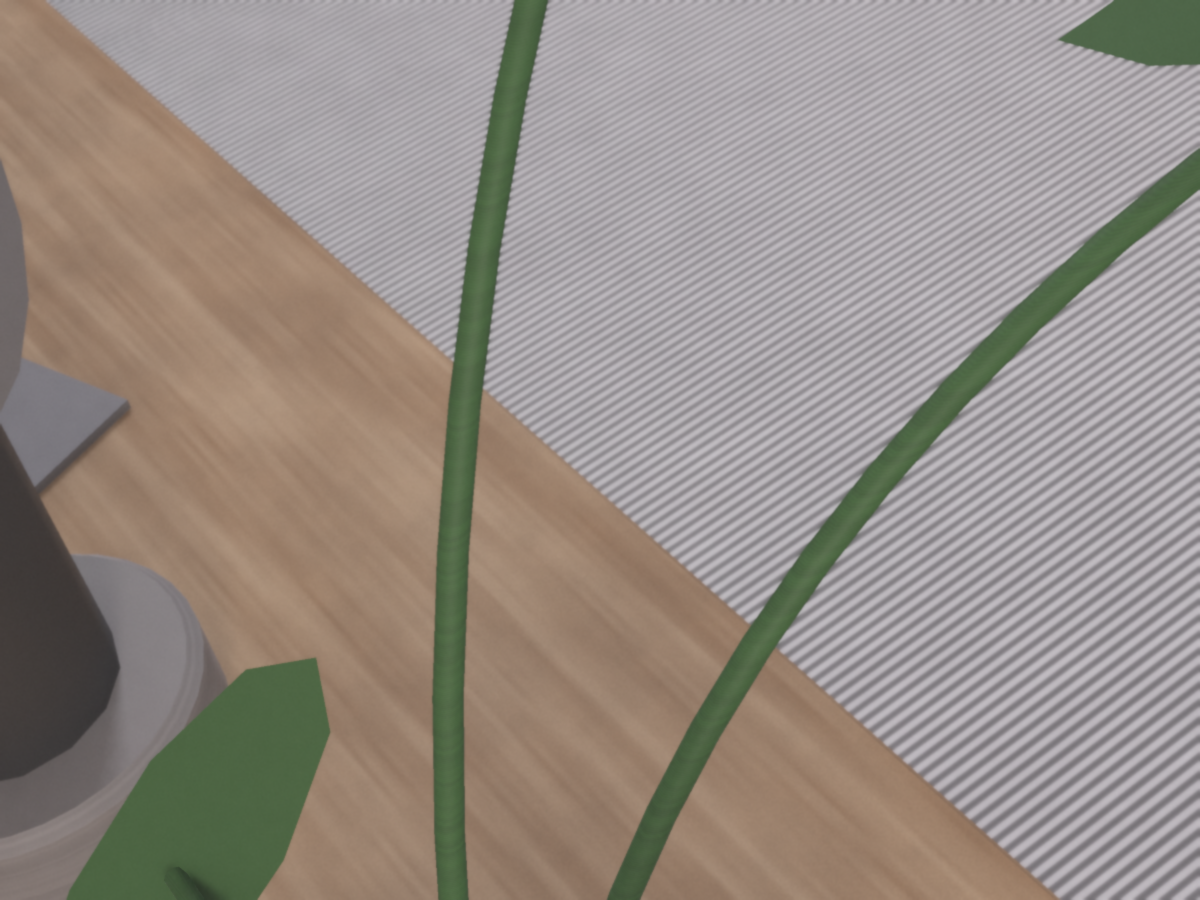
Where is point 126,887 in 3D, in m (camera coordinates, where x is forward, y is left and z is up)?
(0.375, 0.083, -0.076)

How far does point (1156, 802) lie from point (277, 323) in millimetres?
936

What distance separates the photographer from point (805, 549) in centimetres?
25.6

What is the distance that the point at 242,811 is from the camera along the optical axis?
0.365 m

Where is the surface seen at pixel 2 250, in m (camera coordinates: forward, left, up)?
(0.540, 0.150, 0.050)

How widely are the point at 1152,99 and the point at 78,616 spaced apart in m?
1.673

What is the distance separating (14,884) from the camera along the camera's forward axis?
59.7cm

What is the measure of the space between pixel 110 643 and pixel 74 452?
0.143 m

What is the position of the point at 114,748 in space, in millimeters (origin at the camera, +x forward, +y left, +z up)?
(605, 136, -84)

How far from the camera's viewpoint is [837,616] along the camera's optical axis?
1693mm

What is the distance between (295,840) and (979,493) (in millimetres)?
1212

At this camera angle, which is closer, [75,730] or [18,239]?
[18,239]

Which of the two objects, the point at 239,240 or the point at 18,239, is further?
the point at 239,240

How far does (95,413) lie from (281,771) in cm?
42.5

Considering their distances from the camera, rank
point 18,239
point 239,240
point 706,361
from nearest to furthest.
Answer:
point 18,239
point 239,240
point 706,361

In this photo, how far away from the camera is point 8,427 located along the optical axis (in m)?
0.766

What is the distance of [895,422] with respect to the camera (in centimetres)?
183.4

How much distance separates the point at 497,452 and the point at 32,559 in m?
0.182

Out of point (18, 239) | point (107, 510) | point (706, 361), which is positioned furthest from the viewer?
point (706, 361)

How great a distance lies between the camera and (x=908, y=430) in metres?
0.253

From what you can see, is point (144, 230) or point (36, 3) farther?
point (36, 3)

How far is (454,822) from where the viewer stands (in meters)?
0.270

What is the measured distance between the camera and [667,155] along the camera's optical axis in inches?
85.37
